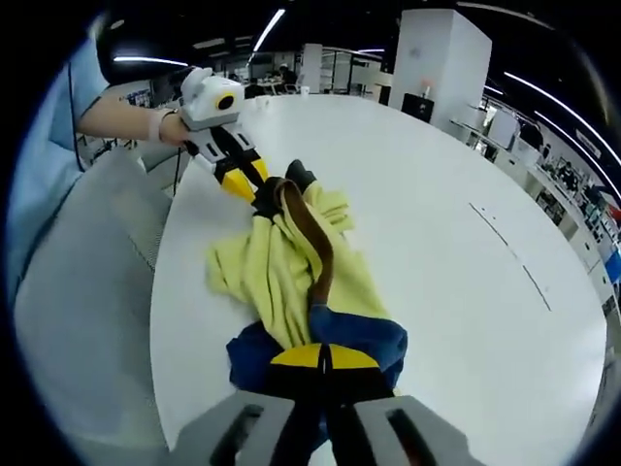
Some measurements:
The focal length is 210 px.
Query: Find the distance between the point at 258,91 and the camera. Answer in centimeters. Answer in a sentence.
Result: The z-distance from the camera to the point at 258,91 is 321.5 cm.
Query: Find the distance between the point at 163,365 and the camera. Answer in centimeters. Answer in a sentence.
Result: The z-distance from the camera to the point at 163,365 is 12.5 cm.
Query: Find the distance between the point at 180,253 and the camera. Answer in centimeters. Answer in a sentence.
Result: The z-distance from the camera to the point at 180,253 is 21.3 cm.
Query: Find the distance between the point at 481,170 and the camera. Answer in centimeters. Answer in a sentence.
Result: The z-distance from the camera to the point at 481,170 is 52.8 cm.
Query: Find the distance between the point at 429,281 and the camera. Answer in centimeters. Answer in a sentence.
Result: The z-distance from the camera to the point at 429,281 is 21.4 cm.
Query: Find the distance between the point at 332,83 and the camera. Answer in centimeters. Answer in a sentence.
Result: The z-distance from the camera to the point at 332,83 is 434.5 cm.
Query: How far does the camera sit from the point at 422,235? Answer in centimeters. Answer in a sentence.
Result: The image puts the point at 422,235 at a depth of 26.4 cm.
